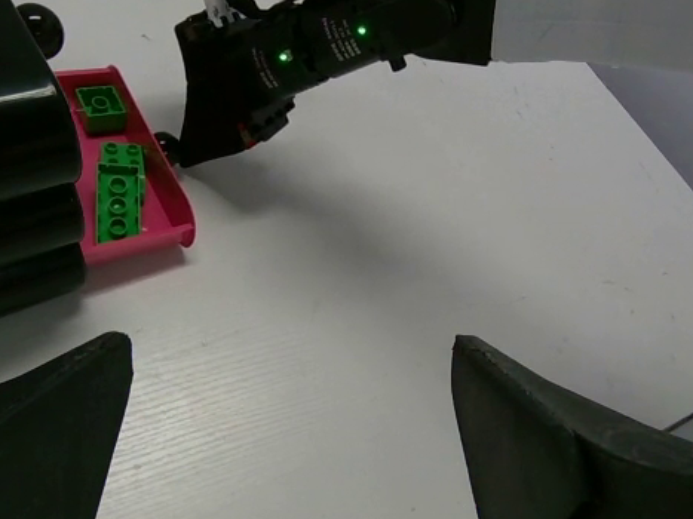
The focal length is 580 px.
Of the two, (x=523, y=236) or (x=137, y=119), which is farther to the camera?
(x=523, y=236)

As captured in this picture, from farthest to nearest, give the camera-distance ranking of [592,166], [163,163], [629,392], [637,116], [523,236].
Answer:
[637,116] → [592,166] → [523,236] → [629,392] → [163,163]

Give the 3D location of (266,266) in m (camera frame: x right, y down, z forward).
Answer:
(-0.066, 0.006, 0.475)

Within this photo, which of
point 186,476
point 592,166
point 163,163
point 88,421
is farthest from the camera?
point 592,166

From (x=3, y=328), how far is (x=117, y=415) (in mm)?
298

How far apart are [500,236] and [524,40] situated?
0.280 m

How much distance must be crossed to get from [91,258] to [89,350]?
0.287 m

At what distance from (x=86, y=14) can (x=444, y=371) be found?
474mm

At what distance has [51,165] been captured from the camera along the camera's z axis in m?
0.279

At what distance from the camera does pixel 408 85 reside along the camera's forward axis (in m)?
0.667

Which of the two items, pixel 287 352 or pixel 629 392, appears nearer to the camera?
pixel 287 352

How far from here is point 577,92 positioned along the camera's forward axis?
2.561 ft

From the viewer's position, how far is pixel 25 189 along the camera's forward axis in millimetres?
280

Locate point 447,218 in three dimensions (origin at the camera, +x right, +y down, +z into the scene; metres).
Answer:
(0.097, -0.039, 0.575)

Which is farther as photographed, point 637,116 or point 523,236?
point 637,116

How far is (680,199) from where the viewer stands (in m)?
0.731

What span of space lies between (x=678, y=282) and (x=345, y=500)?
45.8 centimetres

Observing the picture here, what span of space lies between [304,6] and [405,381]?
11.11 inches

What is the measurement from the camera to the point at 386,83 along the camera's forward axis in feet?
2.152

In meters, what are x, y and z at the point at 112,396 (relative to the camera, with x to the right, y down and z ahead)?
(-0.055, 0.032, 0.132)

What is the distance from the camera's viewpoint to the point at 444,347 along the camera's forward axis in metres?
0.494

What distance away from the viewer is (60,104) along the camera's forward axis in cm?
27.0

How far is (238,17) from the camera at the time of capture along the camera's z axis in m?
0.405
